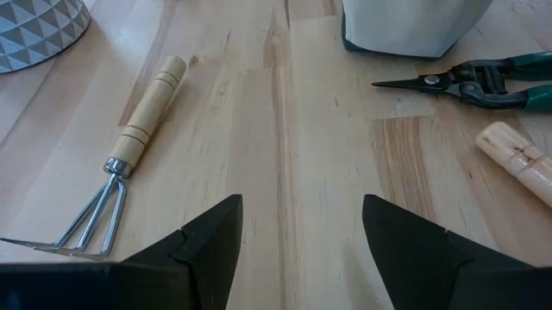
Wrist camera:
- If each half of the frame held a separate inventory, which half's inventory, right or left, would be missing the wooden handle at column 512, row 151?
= left
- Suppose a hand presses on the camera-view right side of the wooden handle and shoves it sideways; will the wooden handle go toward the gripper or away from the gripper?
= toward the gripper
